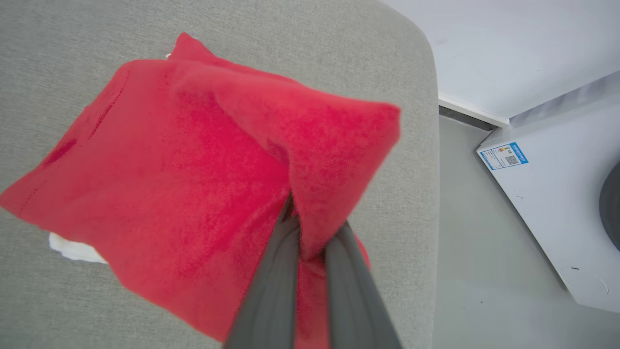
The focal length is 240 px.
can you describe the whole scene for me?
a gripper is holding up part of a soft red cloth over a grey, fabric-like surface with a rounded corner. a bit of something white pokes out from under the cloth. off to the right there's a paler grey floor and some white panels, one with a blue and white label on it.

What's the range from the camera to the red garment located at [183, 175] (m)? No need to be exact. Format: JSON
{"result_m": 0.17}

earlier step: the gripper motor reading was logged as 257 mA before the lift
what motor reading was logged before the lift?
the logged motor reading was 257 mA.

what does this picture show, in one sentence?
a gripper pinching a red piece of fabric above a grey textured surface, with white panels off to the right.

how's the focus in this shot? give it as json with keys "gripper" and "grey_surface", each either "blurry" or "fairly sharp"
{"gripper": "blurry", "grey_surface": "fairly sharp"}

